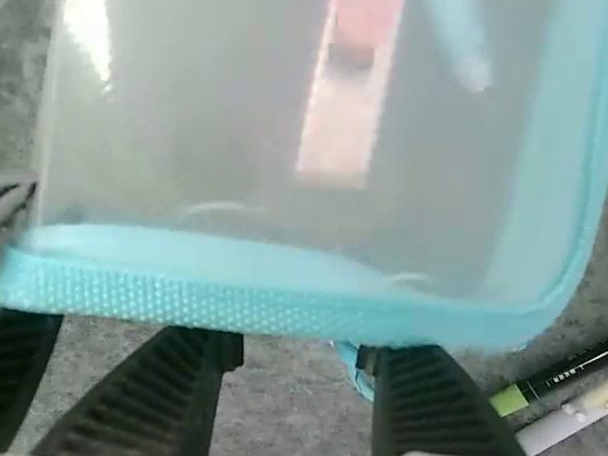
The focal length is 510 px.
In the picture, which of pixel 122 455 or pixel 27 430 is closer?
pixel 122 455

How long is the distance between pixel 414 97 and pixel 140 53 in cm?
7.9

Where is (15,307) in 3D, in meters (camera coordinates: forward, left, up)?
(0.108, 0.061, -0.017)

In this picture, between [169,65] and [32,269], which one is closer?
[32,269]

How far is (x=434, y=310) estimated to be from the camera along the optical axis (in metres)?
0.124

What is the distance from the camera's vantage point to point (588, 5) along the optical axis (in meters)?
0.155

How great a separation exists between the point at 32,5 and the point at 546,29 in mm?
162

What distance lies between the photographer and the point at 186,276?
0.114 meters

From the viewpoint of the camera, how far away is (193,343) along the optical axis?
112 millimetres

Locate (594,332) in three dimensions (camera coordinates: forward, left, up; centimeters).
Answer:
(22.6, -12.6, -4.5)

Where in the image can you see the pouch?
[260, 124]

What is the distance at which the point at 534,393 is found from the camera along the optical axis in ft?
0.751

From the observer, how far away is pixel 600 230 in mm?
205

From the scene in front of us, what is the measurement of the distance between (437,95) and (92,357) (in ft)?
0.602

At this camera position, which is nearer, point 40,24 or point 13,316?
point 13,316

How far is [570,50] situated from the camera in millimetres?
155

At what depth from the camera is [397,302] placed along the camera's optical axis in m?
0.122

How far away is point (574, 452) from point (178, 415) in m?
0.237
